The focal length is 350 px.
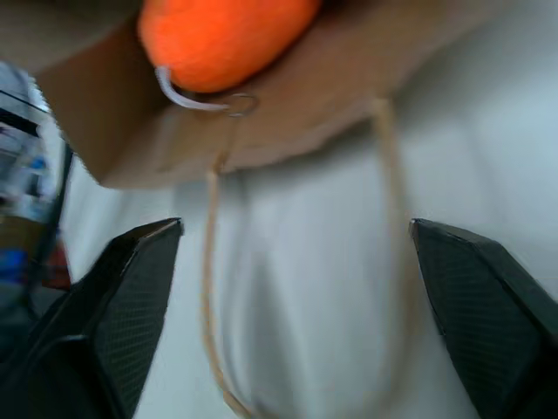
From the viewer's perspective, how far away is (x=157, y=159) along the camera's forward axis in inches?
6.71

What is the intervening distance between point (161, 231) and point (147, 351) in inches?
1.07

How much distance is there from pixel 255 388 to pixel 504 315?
0.297 feet

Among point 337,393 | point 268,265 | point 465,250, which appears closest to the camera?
point 465,250

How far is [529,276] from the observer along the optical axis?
0.064m

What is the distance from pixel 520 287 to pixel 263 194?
0.371 ft

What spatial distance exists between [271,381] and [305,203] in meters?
0.067

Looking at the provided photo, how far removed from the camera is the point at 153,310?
3.06 inches

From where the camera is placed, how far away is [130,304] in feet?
0.214

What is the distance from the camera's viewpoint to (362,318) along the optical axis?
105mm

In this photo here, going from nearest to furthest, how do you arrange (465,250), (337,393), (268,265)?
(465,250), (337,393), (268,265)

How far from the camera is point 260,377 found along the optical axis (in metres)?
0.124

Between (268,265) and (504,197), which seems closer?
(504,197)

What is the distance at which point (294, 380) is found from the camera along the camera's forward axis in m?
0.115

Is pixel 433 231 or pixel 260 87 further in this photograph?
pixel 260 87

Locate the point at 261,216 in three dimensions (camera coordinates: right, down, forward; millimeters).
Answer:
(-6, 4, 157)

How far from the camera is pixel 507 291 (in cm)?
6.1

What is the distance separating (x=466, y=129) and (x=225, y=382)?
12.2 centimetres

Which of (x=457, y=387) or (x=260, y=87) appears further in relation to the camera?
(x=260, y=87)

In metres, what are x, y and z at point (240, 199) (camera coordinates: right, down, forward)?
(-0.017, -0.004, 0.174)

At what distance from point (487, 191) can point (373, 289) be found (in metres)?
0.043

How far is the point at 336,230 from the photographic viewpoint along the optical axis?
0.405 feet

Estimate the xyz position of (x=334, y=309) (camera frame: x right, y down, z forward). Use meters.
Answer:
(0.020, 0.033, 0.114)
